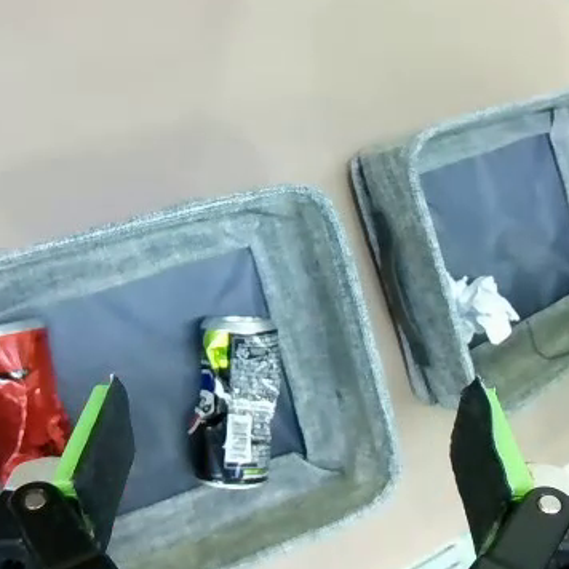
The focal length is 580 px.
If the red can located at [16, 382] is nudged a bit to the right in the camera view, does the horizontal gap between it and the dark can located at [243, 368] shrink? -> Yes.
Which sits closer to the frame's left border: the red can located at [16, 382] or the dark can located at [243, 368]? -> The red can.
